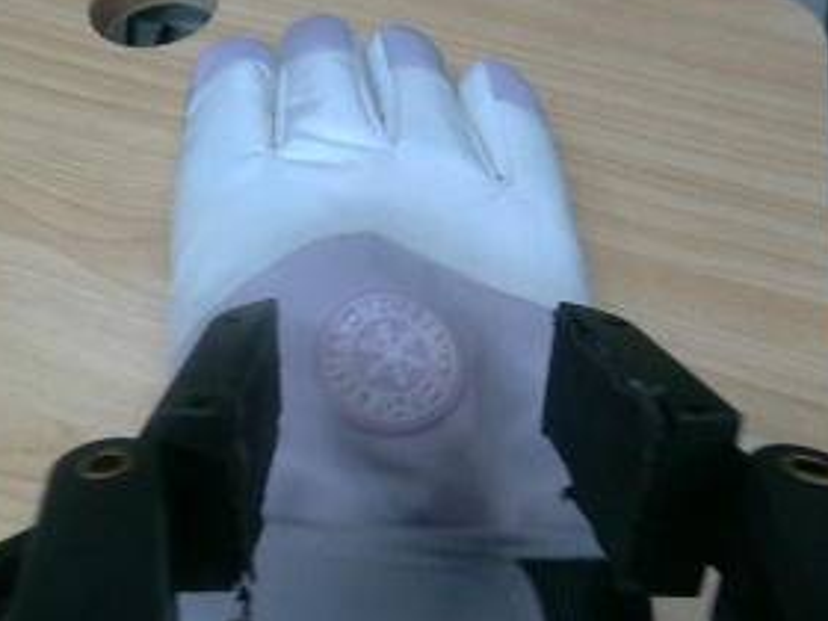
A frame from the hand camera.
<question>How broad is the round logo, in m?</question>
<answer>0.028 m</answer>
